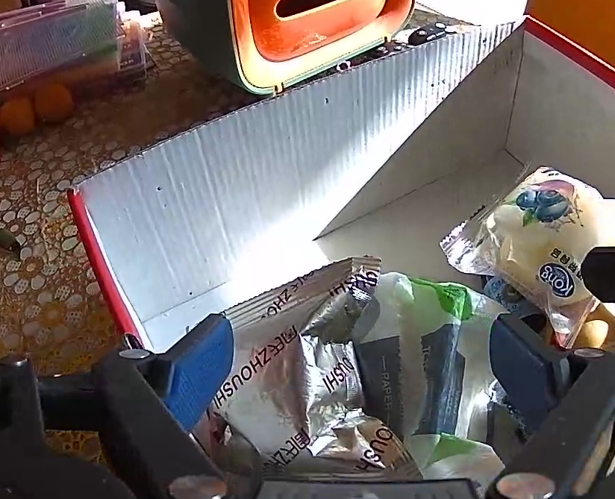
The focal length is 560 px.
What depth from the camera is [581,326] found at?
0.227 metres

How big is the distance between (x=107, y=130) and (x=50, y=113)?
0.199 ft

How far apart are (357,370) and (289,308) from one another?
0.037m

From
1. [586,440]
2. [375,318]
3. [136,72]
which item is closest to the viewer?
[586,440]

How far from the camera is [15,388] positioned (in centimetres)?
8.3

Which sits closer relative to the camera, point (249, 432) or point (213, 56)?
point (249, 432)

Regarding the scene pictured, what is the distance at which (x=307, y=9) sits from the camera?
39.1cm

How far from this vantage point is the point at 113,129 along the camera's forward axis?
1.421 feet

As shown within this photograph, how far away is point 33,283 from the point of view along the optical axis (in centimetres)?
33.6

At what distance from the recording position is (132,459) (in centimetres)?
7.2

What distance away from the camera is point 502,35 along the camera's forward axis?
0.300m

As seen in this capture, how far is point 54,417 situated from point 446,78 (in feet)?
0.921

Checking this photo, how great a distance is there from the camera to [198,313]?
31.0 centimetres

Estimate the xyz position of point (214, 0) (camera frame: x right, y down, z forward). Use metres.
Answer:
(-0.066, -0.168, 0.352)

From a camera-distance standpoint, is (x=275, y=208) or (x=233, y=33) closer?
(x=275, y=208)

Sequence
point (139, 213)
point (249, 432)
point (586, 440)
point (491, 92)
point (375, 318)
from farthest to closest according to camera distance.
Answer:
point (491, 92) → point (139, 213) → point (375, 318) → point (249, 432) → point (586, 440)

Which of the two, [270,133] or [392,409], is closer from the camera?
[392,409]

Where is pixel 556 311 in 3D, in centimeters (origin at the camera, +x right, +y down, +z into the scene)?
(10.5, 2.8, 22.2)

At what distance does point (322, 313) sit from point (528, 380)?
0.369 ft

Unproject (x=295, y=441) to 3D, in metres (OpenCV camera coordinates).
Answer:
(-0.005, 0.068, 0.190)

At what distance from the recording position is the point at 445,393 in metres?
0.201

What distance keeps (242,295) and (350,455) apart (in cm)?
14.7

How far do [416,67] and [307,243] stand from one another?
12.1 centimetres
